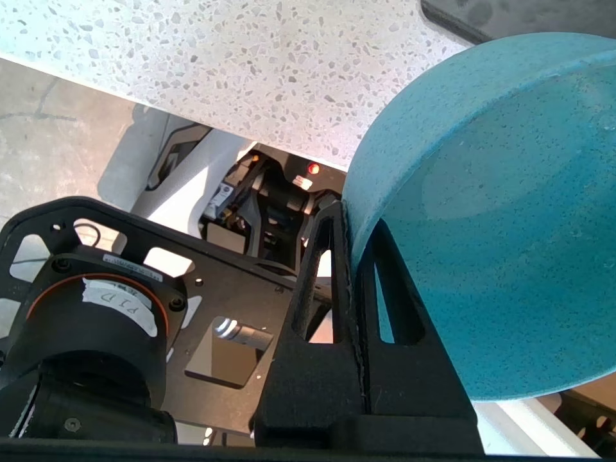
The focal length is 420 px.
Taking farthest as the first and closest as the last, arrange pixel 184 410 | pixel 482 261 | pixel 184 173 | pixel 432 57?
1. pixel 184 173
2. pixel 184 410
3. pixel 432 57
4. pixel 482 261

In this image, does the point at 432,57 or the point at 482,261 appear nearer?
the point at 482,261

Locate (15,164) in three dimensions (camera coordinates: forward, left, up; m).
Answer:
(0.988, 0.707, 0.160)

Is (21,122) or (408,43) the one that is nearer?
(408,43)

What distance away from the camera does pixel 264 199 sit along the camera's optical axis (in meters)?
0.926

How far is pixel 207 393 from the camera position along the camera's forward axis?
1.130 ft

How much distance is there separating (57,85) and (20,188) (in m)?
0.283

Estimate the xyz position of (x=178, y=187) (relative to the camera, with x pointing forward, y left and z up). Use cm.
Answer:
(90.5, 28.4, 9.4)

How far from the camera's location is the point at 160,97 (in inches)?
8.93

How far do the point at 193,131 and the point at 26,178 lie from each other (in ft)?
1.517

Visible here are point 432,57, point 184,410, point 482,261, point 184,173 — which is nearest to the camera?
point 482,261

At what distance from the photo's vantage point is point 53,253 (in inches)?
10.34

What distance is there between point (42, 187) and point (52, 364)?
99.9 centimetres

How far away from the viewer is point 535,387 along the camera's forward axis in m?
0.169

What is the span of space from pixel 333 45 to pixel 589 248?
0.163 meters

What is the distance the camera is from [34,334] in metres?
0.219

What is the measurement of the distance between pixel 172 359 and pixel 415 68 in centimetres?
27.1

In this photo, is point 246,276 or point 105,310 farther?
point 246,276

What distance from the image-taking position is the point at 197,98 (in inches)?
9.11

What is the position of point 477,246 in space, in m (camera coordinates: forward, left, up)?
(0.188, -0.076, -0.007)

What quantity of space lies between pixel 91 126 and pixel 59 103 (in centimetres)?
7.9

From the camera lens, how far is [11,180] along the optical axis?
3.289 feet

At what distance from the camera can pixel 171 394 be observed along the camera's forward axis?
33.5 cm
